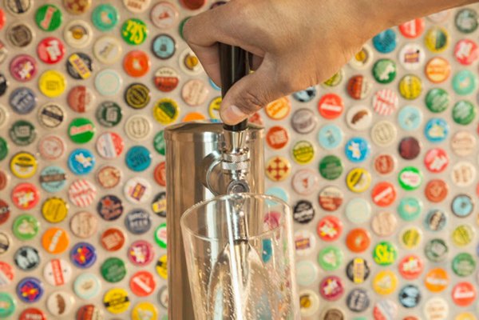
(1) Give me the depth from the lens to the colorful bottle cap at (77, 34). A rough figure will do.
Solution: around 91 centimeters
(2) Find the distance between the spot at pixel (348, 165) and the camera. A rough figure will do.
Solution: around 100 centimeters
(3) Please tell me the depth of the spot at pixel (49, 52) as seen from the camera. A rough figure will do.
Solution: around 91 centimeters
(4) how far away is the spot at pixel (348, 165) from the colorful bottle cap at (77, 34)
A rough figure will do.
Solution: around 36 centimeters
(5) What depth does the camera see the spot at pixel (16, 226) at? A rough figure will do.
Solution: around 93 centimeters
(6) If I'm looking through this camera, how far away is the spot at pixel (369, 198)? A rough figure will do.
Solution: around 101 centimeters
